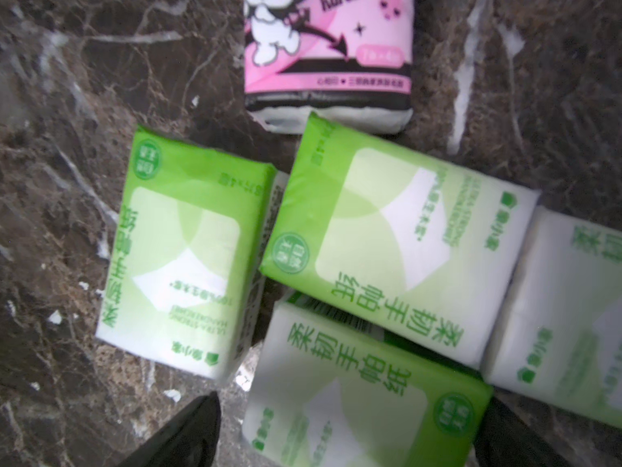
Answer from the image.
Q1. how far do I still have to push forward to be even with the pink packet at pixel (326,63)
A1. approx. 1.3 inches

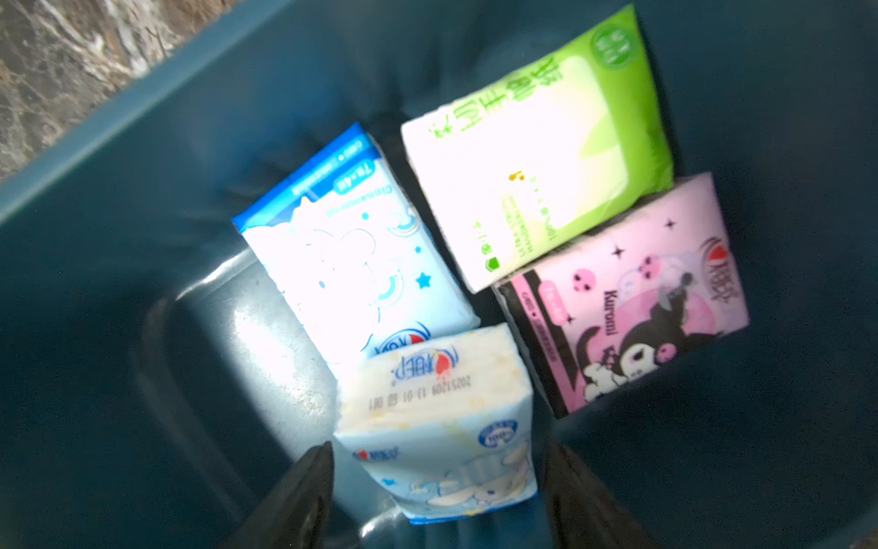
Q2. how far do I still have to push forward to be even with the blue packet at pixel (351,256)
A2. approx. 1.2 inches

